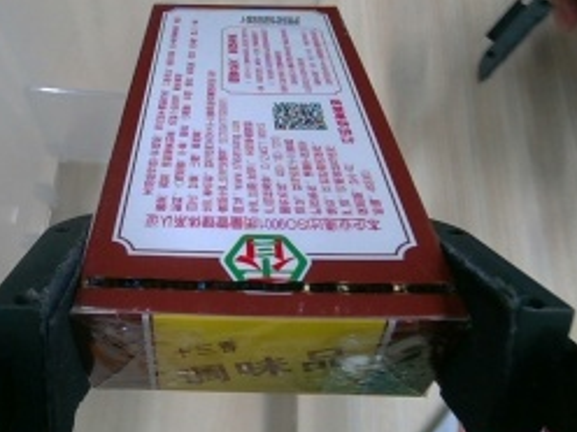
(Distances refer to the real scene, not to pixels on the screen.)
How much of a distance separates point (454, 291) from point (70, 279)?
0.06 meters

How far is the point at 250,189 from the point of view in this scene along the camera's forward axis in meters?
0.09

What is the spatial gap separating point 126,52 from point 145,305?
181 mm

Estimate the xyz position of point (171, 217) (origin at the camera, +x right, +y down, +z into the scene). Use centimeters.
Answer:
(-2.1, 0.0, 8.7)

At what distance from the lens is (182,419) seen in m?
0.21

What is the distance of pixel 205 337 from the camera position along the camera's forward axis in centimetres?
7.8

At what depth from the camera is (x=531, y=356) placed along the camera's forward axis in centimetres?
7.5

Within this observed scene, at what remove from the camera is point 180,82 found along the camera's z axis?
131 mm

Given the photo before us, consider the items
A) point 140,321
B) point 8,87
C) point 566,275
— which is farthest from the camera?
point 566,275

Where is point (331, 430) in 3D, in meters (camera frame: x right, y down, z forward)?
(0.018, 0.092, 0.221)

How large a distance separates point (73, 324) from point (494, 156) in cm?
26.4

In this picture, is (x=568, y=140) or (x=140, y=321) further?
(x=568, y=140)

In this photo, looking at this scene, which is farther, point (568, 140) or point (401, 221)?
point (568, 140)

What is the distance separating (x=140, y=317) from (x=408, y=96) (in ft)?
0.83

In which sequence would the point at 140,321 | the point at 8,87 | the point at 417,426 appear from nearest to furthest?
the point at 140,321 < the point at 8,87 < the point at 417,426

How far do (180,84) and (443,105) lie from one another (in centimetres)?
20.5

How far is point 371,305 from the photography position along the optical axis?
0.264 feet

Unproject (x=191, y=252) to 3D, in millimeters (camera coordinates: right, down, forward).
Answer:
(-16, 6, 82)

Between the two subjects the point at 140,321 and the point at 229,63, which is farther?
the point at 229,63

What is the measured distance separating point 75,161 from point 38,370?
0.657 ft

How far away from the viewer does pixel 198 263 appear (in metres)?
0.08

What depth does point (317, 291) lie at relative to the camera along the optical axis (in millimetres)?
81

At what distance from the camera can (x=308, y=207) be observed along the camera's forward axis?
3.66 inches
